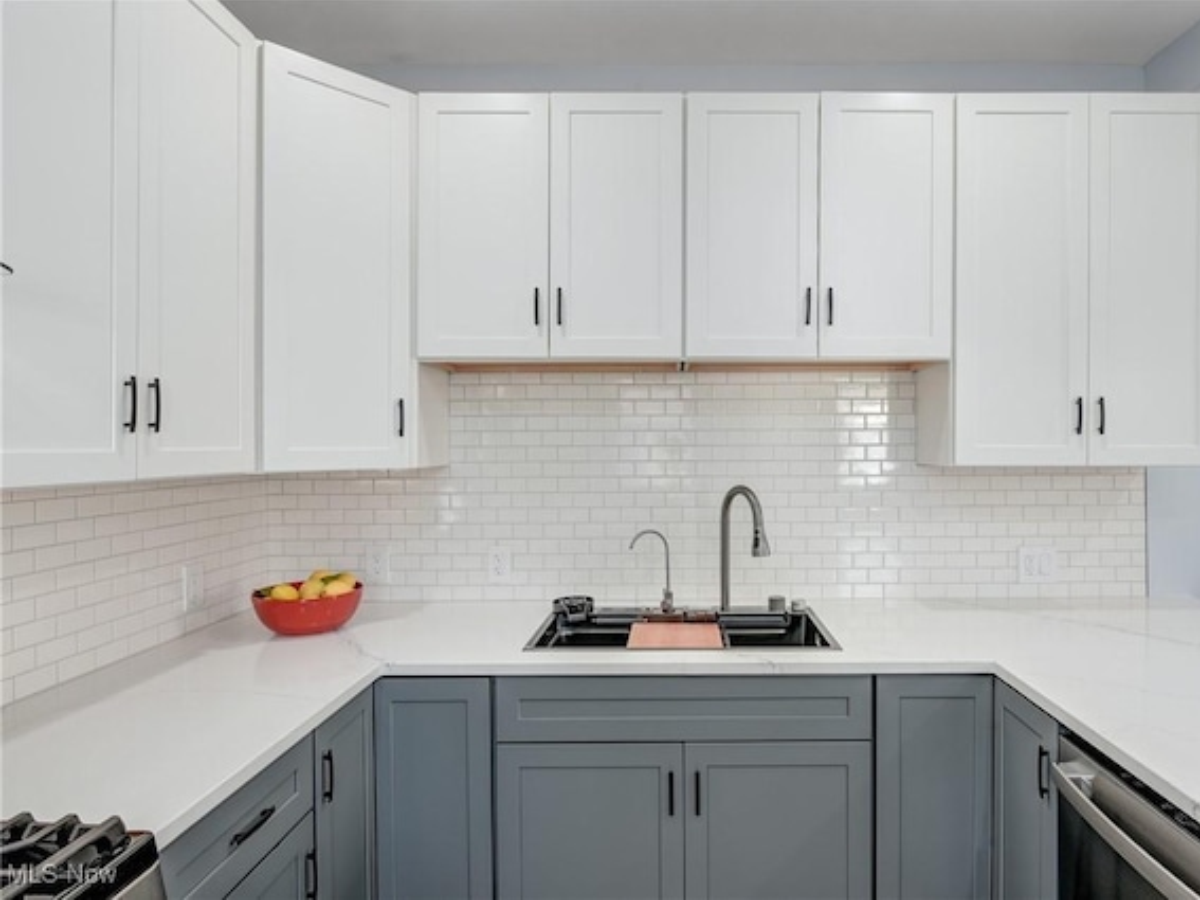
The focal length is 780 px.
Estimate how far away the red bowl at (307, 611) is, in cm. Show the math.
Opposite edges: (251, 603), (361, 601)
Real span ~ 28.6 cm
Span in the image = sqrt((361 - 251)**2 + (603 - 601)**2) = 110 px
Distance = focal length * real span / span in the image = 780 * 28.6 / 110 = 202.8 cm
